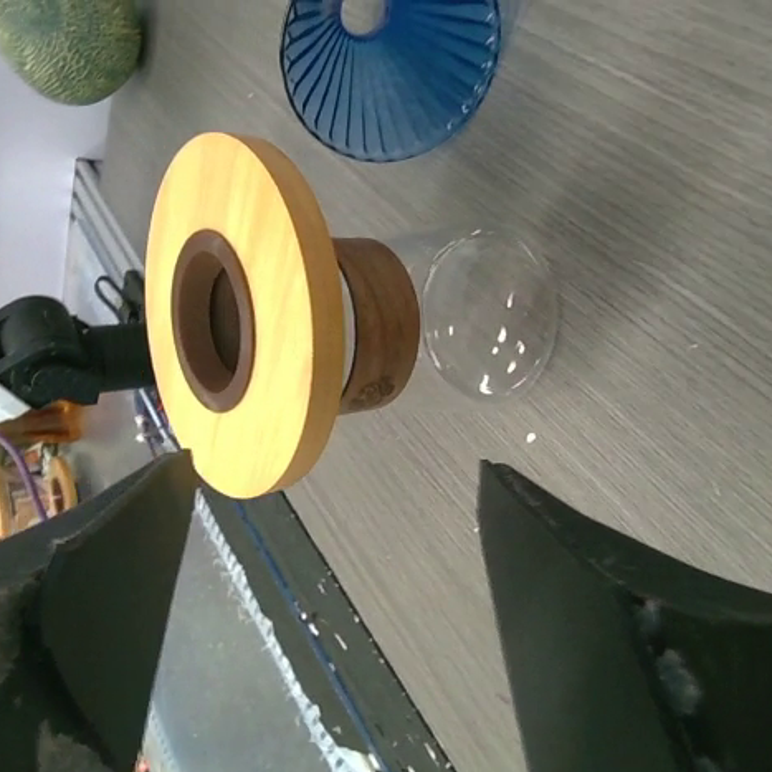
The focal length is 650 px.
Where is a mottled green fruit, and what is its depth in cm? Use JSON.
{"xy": [71, 48], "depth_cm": 51.9}
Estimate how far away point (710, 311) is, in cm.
22.7
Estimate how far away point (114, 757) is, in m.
0.10
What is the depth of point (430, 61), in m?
0.31
